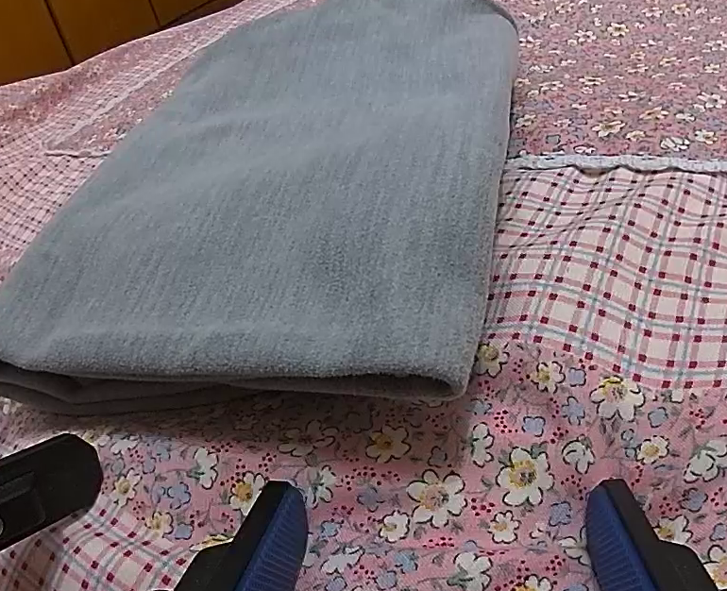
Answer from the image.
What depth would a depth sensor at the camera report for the point at (162, 375)?
A) 12.2 cm B) 21.4 cm C) 37.3 cm

A

Let me know the depth of the point at (223, 103).
A) 11.0 cm B) 20.3 cm

B

Who's farther from the camera here, the point at (597, 149) or the point at (434, 554)?
A) the point at (434, 554) B) the point at (597, 149)

B

How far is the point at (9, 77) from where the picture was taken?
A) 97.7 cm B) 45.4 cm C) 143.3 cm D) 66.6 cm

C

